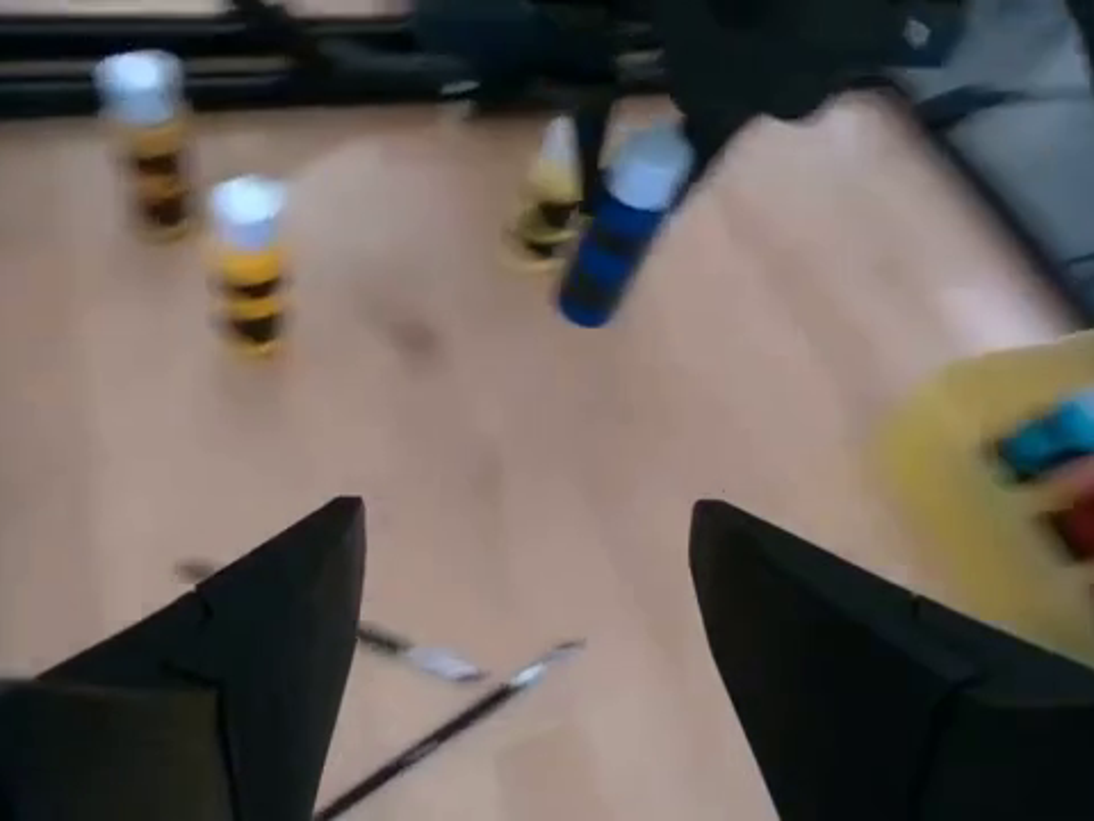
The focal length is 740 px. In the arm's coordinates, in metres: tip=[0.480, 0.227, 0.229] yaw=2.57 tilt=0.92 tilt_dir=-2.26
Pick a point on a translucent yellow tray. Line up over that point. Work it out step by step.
Translucent yellow tray: pixel (1019, 584)
Spot straight below the gripper: (403, 740)
Gap right in the image ≈ 0.304 m
Gap up in the image ≈ 0.075 m
Image right, in the arm's axes = (cos(yaw), sin(yaw)) = (cos(2.57), sin(2.57)) = (-0.841, 0.541)
Image up, in the arm's axes = (-sin(yaw), cos(yaw)) = (-0.541, -0.841)
Move = gap right × image right + gap up × image up = 0.304 × (-0.841, 0.541) + 0.075 × (-0.541, -0.841) = (-0.296, 0.101) m
New position = tip + move = (0.480, 0.227) + (-0.296, 0.101) = (0.184, 0.328) m
Length of the move = √((-0.296)² + 0.101²) = 0.313 m
Lined up before moving (within 0.02 m)? 0.313 ≥ 0.02, so no
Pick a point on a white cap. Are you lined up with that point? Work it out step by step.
White cap: pixel (137, 76)
Spot straight below the gripper: (403, 740)
Gap right in the image ≈ -0.147 m
Gap up in the image ≈ 0.269 m
Image right, in the arm's axes = (cos(yaw), sin(yaw)) = (cos(2.57), sin(2.57)) = (-0.841, 0.541)
Image up, in the arm's axes = (-sin(yaw), cos(yaw)) = (-0.541, -0.841)
Move = gap right × image right + gap up × image up = -0.147 × (-0.841, 0.541) + 0.269 × (-0.541, -0.841) = (-0.022, -0.306) m
New position = tip + move = (0.480, 0.227) + (-0.022, -0.306) = (0.458, -0.079) m
Length of the move = √((-0.022)² + (-0.306)²) = 0.307 m
Lined up (within 0.02 m)? 0.307 ≥ 0.02, so no
